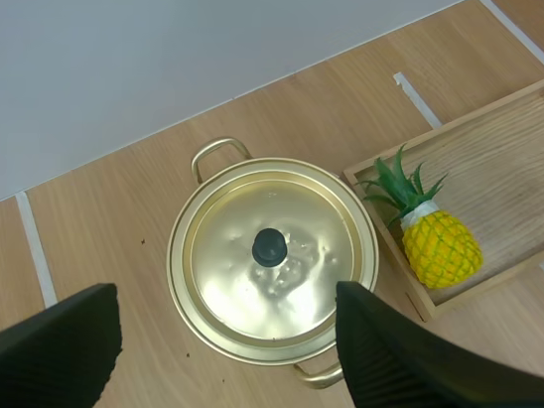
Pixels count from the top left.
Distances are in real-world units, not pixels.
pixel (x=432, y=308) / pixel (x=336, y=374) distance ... 12.8 cm
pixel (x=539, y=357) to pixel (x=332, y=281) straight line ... 20.7 cm
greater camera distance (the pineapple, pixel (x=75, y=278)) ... pixel (x=75, y=278)
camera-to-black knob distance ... 28.9 cm
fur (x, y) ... not visible
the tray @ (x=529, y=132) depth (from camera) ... 41.3 cm
